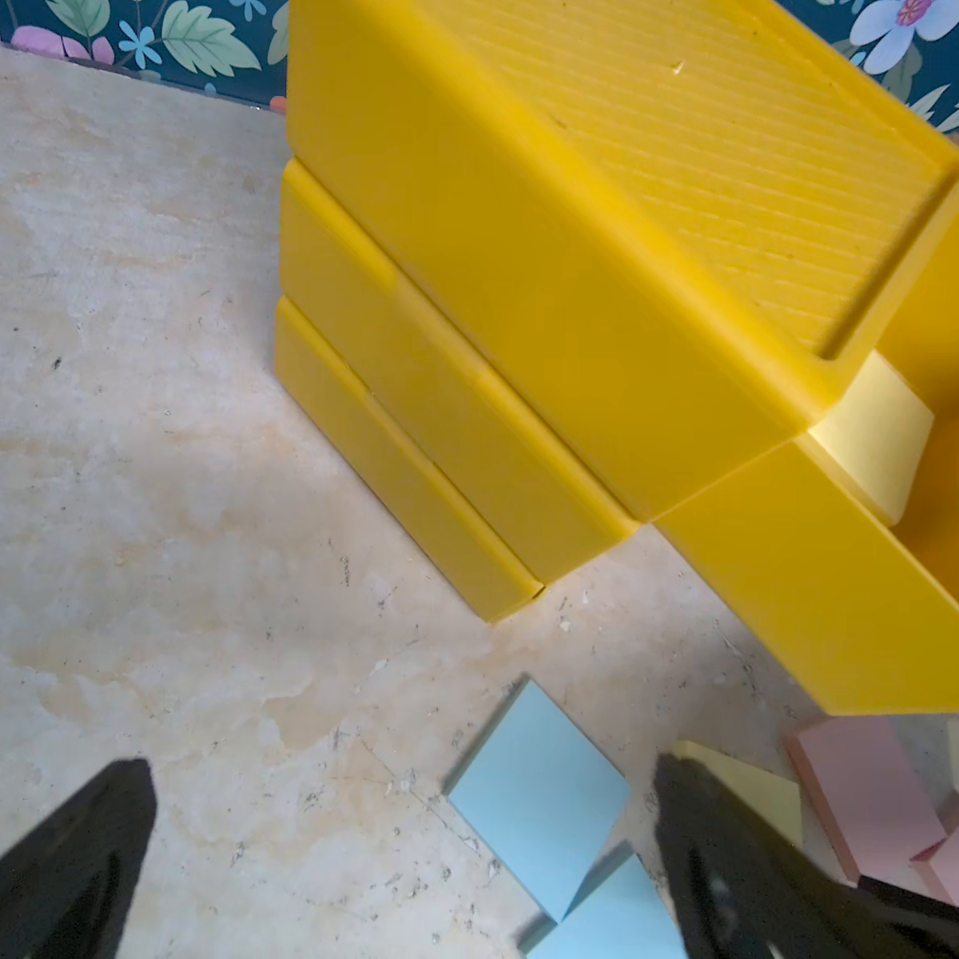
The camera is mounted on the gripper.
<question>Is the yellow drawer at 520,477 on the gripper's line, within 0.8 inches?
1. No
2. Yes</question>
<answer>1</answer>
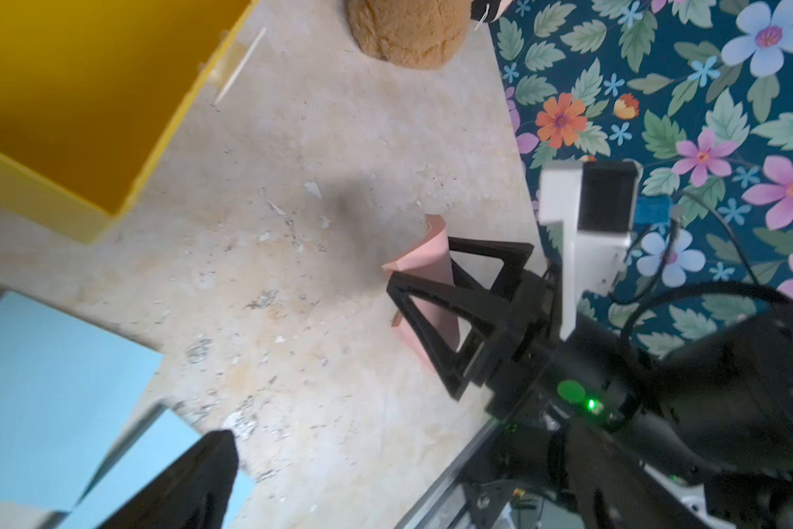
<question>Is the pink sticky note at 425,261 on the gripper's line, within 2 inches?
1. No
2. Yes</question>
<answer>2</answer>
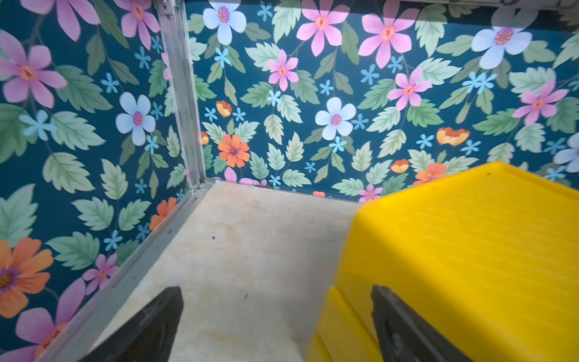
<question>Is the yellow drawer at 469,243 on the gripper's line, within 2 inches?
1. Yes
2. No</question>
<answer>2</answer>
